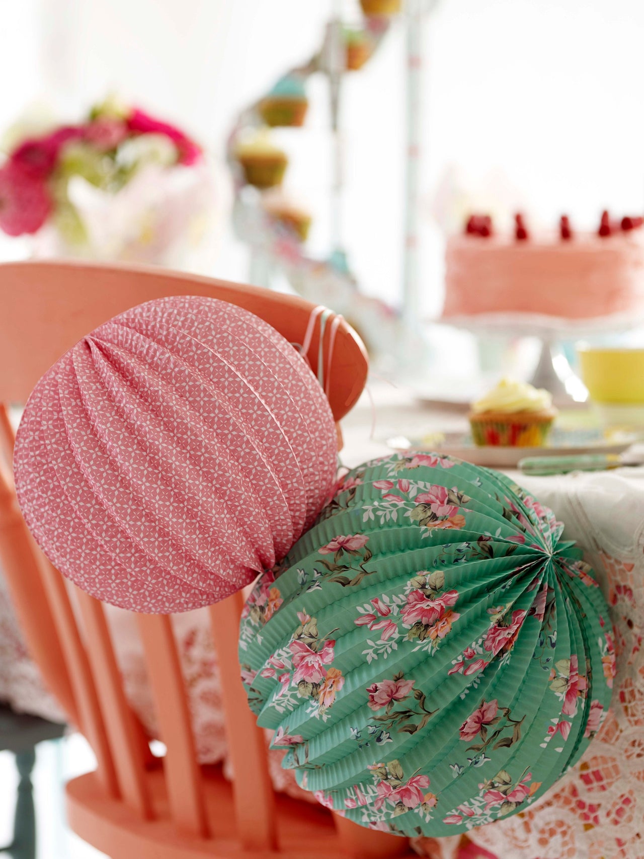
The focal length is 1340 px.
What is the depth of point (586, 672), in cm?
85.2
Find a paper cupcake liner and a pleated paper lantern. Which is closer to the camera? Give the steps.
Paper cupcake liner: pixel (510, 433), depth ≈ 119.8 cm
Pleated paper lantern: pixel (427, 649), depth ≈ 80.9 cm
Compare the depths: 80.9 < 119.8
Closer to the camera: pleated paper lantern
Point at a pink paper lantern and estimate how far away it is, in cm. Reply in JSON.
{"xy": [174, 454], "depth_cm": 81.1}
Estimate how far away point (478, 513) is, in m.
0.836
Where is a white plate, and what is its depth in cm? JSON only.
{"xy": [516, 454], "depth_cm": 109.2}
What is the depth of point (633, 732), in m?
0.909
